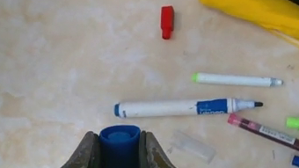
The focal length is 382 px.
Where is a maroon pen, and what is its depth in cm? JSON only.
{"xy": [296, 143], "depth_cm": 32.0}
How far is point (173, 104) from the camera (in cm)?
36.2
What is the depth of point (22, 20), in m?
0.462
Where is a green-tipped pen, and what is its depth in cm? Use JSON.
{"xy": [235, 80], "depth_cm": 35.3}
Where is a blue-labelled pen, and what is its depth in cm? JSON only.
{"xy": [182, 108], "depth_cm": 35.9}
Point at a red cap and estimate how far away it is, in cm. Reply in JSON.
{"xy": [166, 21], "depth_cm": 39.1}
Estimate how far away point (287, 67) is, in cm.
35.2
